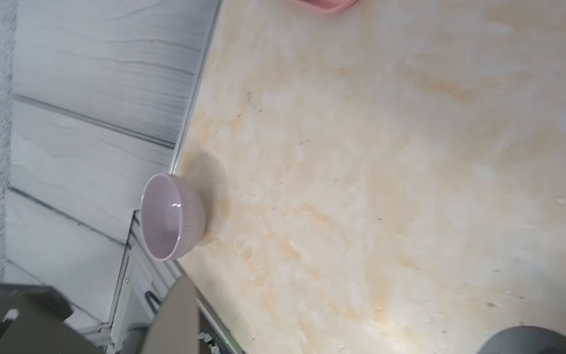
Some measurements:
Prompt: Find how much deeper the spot at pixel column 337, row 181 is than the spot at pixel column 549, row 180 in this image. I need it in millimetres. Number only.
Response: 106

Prompt: Find how much deeper the spot at pixel column 146, row 143 is than the spot at pixel column 273, row 298 in this image. I need it in millimetres. Number only.
Response: 178

Prompt: Find how much deeper the spot at pixel column 291, row 36 is than the spot at pixel column 415, row 264 in this image. I need it in millimetres. Number only.
Response: 109

Prompt: Estimate the distance from the camera to the spot at pixel column 137, row 294. I need it in millimetres. Number only.
Response: 585

